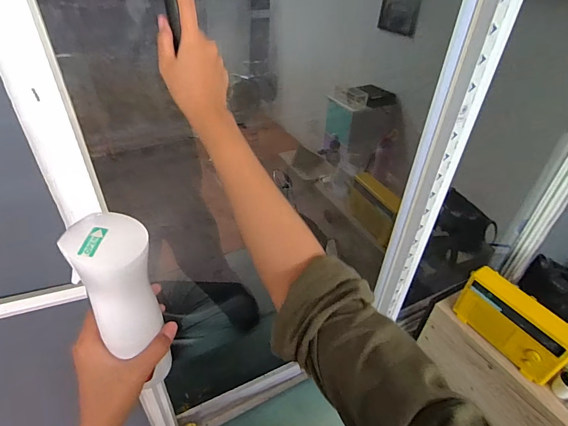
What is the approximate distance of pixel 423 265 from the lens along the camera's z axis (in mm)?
1675

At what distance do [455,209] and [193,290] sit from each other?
1.334 meters

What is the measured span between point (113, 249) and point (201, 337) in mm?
1578

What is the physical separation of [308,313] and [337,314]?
0.086ft

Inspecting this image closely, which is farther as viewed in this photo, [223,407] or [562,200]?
[562,200]

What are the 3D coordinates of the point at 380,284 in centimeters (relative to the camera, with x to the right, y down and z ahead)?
(31.3, 23.4, 114.4)

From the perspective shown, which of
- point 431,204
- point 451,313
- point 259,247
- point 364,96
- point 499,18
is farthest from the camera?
point 364,96

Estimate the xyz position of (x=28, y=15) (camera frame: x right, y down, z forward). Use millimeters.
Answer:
(-251, -194, 338)

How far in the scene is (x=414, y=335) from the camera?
123.5 centimetres

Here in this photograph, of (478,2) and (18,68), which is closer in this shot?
(18,68)

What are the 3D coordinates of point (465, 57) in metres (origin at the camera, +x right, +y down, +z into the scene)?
(0.359, -0.307, 0.700)

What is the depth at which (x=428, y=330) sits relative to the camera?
3.920ft

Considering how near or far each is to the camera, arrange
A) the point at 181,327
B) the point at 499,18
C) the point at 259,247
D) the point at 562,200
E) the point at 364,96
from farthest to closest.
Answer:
the point at 364,96 > the point at 181,327 > the point at 562,200 > the point at 499,18 > the point at 259,247

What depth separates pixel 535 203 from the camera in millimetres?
1429

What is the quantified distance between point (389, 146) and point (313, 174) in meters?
0.553

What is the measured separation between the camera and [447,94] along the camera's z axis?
75.7 cm

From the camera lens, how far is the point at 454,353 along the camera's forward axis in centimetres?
112.0

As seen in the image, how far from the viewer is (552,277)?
129.0 cm

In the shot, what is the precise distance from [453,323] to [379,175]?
118.0cm

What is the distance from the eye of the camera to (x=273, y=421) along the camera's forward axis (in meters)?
1.072

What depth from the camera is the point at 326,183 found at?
5.443ft

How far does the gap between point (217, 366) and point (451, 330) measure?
1.138 m

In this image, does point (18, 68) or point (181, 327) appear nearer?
point (18, 68)
